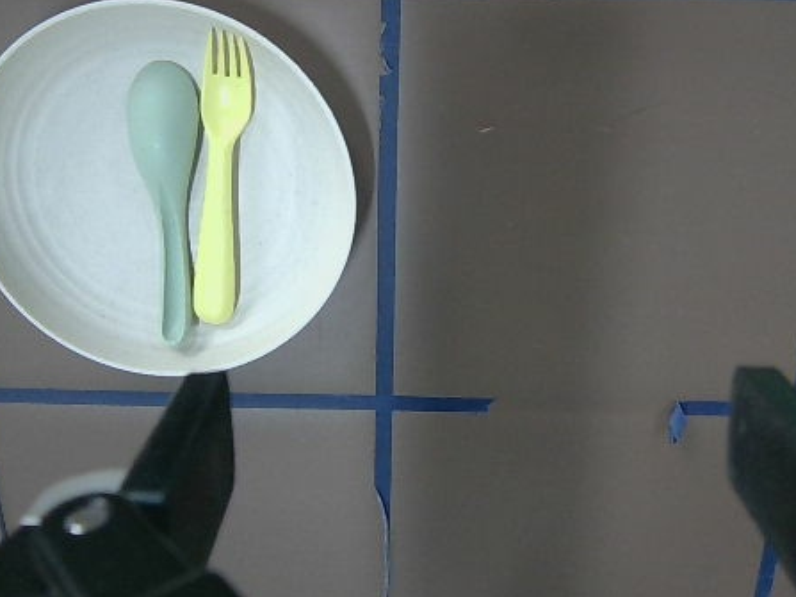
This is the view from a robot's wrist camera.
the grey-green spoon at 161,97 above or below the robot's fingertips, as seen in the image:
above
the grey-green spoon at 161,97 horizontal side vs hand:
left
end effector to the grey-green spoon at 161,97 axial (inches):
11
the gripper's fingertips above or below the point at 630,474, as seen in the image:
above
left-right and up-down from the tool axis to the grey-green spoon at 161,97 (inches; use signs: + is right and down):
[-6, -1]
